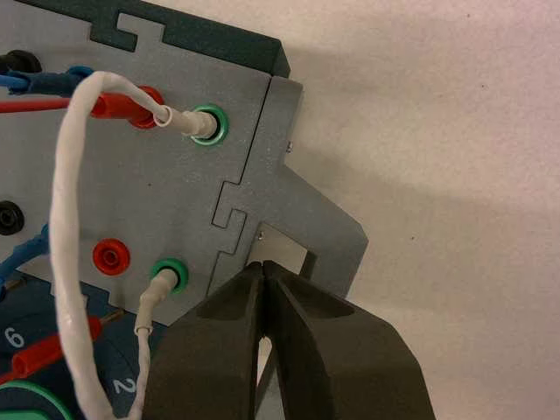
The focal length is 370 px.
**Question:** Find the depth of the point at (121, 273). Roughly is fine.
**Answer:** That's 13 centimeters.

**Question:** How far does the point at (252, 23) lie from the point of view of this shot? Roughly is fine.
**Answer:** The point at (252, 23) sits about 19 centimeters away.

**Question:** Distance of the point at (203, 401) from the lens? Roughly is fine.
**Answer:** About 7 centimeters from the camera.

